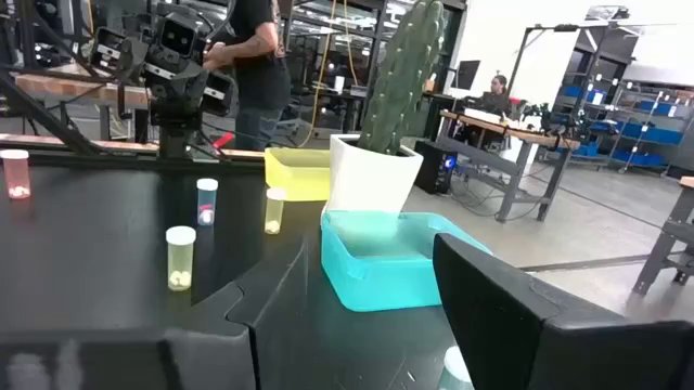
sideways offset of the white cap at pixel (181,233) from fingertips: Left by 168 millimeters.
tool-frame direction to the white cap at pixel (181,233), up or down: Down.
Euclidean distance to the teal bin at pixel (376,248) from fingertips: 379 millimeters.
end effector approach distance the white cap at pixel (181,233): 208 millimeters.
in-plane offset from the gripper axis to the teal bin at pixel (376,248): Right by 33 millimeters / down by 185 millimeters.
